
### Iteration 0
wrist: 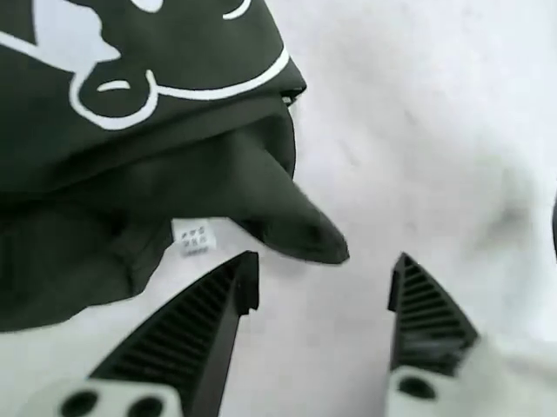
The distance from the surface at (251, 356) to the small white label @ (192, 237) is 7.2 centimetres.

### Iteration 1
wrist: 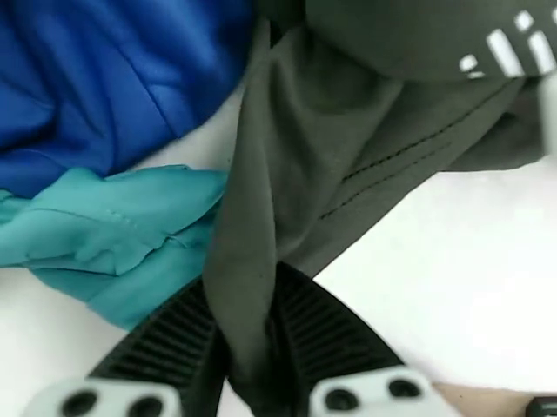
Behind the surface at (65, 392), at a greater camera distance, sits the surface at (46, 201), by 4.4 centimetres.

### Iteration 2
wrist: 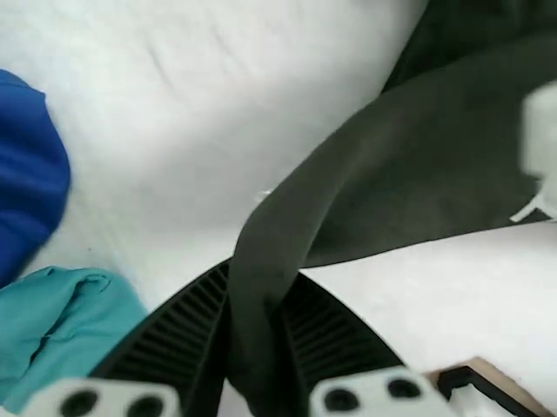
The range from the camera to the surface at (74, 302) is 16.2 centimetres.
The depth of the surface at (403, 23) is 14.4 centimetres.

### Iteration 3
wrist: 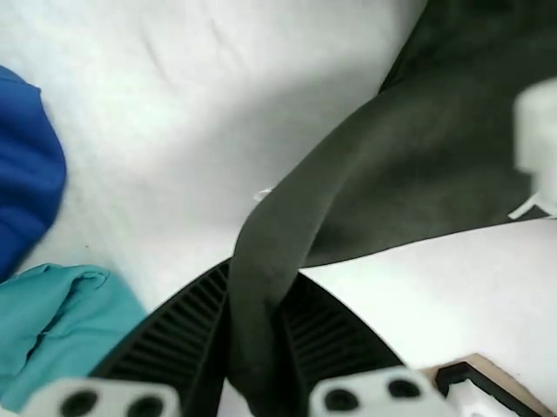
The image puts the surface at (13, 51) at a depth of 15.4 centimetres.
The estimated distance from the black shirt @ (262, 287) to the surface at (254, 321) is 0.9 centimetres.
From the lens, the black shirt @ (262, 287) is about 10.9 centimetres away.
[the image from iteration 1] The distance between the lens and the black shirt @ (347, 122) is 12.5 centimetres.
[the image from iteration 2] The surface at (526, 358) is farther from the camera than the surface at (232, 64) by 3.4 centimetres.
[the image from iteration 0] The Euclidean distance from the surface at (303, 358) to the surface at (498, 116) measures 16.6 centimetres.
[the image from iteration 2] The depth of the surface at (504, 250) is 17.0 centimetres.
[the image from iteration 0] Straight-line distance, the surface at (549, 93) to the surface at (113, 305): 25.3 centimetres.
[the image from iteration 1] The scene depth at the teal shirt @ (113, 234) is 12.5 centimetres.
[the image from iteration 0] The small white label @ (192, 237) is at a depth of 19.7 centimetres.
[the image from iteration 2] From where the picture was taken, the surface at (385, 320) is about 18.3 centimetres away.
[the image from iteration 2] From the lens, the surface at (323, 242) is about 16.0 centimetres away.
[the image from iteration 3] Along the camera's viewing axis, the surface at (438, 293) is 17.8 centimetres out.
